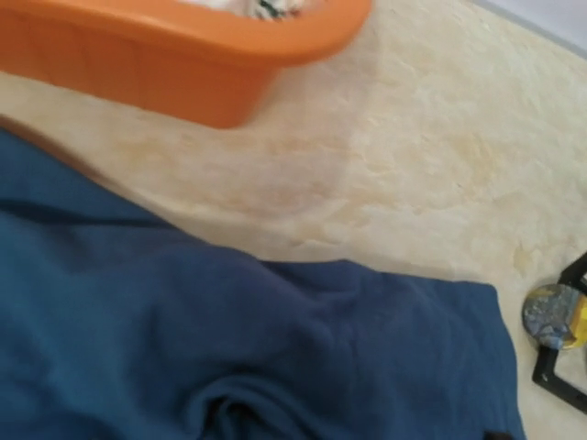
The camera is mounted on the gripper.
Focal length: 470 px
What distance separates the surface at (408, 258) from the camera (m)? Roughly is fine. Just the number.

0.26

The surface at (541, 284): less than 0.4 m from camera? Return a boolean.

true

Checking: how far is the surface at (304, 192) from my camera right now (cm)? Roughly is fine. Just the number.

26

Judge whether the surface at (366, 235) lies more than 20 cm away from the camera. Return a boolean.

true

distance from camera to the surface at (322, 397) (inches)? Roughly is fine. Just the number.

8

